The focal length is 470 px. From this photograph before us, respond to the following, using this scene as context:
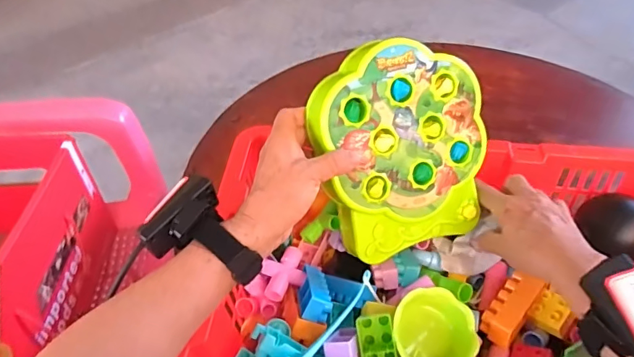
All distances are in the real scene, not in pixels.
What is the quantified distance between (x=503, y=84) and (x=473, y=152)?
18.22 inches

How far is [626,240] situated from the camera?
18.60 inches

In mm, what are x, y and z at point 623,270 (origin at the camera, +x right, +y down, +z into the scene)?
(200, 60, 305)

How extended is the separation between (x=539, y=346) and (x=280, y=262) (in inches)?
9.90

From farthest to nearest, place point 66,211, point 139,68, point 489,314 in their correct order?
point 139,68 > point 66,211 > point 489,314

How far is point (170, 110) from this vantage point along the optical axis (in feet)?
5.334

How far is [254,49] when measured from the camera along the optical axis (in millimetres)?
1835

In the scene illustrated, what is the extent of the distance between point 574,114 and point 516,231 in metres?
0.451

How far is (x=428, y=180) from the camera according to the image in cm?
44.0

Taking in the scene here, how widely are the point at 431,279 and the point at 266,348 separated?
17.6 cm

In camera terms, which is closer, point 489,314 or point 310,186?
point 310,186

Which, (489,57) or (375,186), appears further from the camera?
(489,57)

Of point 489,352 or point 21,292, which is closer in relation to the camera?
point 489,352

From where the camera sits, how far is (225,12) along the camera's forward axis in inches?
79.55

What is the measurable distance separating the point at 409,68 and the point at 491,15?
5.680ft

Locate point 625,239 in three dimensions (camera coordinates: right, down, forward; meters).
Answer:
(0.312, 0.062, 0.473)

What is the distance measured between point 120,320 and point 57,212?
0.375 metres

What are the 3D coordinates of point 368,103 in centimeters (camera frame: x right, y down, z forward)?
(4.5, -6.6, 41.1)

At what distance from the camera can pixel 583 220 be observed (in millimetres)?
508

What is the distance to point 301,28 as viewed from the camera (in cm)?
189.2

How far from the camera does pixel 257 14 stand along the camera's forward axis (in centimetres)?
199.2

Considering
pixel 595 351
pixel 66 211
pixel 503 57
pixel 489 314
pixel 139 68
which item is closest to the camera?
pixel 595 351

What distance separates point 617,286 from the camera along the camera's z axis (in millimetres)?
301
